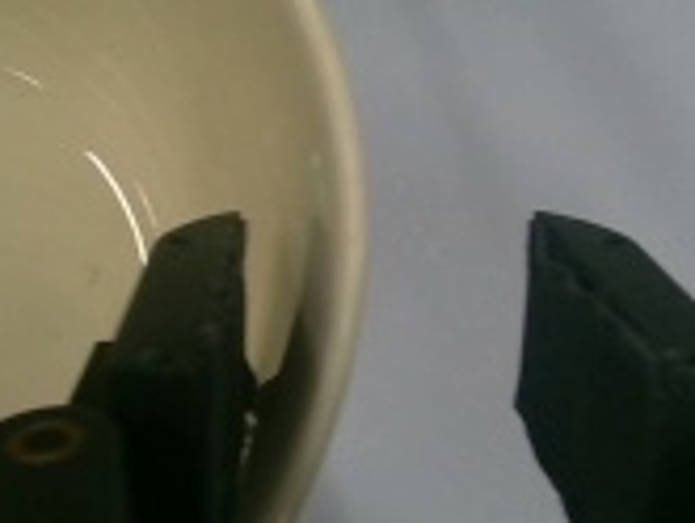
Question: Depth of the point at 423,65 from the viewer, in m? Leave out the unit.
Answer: 0.223

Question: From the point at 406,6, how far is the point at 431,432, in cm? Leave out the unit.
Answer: 10.4

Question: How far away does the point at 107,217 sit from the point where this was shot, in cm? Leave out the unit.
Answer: 15.3

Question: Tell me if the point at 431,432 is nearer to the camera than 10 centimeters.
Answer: no

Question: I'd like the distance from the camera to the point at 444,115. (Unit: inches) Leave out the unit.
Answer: 8.6

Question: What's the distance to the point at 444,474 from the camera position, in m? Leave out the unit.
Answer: 0.196

